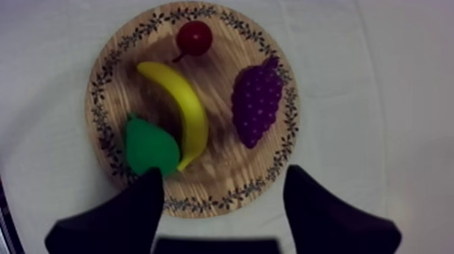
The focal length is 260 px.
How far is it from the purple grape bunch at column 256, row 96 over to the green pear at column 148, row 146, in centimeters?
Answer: 15
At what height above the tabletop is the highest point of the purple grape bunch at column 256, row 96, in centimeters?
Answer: 5
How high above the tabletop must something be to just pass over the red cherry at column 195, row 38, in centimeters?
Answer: 4
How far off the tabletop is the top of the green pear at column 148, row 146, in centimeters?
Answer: 5
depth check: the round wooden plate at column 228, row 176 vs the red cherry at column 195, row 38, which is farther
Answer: round wooden plate
